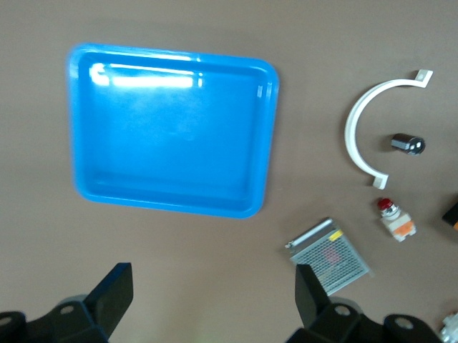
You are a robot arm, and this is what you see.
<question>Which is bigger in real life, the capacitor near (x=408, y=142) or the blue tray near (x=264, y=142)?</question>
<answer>the blue tray</answer>
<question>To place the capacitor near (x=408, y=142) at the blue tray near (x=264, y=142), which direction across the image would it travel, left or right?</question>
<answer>left</answer>
